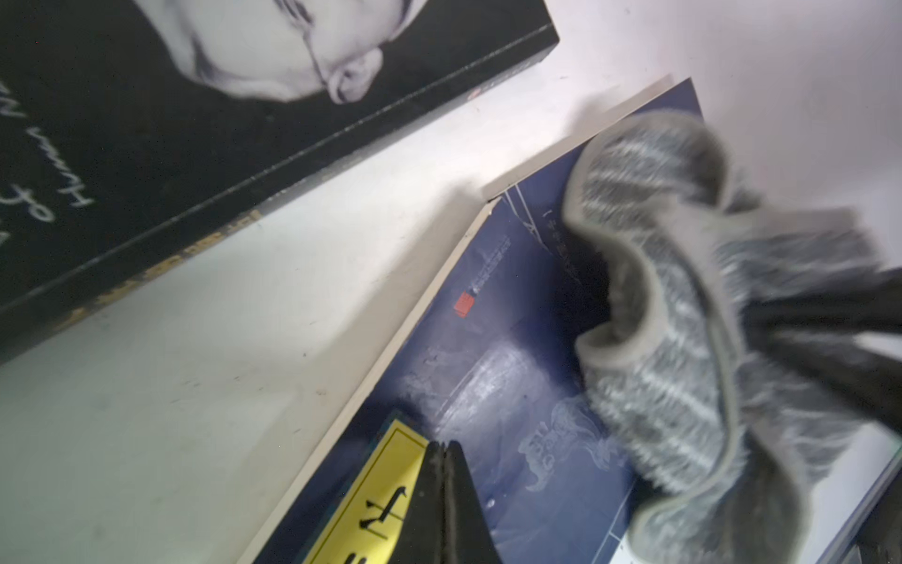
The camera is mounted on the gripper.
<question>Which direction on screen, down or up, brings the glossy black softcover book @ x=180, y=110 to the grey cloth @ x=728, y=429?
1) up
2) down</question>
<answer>2</answer>
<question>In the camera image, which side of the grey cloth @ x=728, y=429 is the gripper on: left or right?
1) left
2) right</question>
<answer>1</answer>
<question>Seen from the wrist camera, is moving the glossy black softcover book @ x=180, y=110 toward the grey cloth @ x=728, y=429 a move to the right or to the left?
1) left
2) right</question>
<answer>2</answer>
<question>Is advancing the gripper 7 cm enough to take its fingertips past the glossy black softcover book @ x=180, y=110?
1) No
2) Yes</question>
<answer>2</answer>
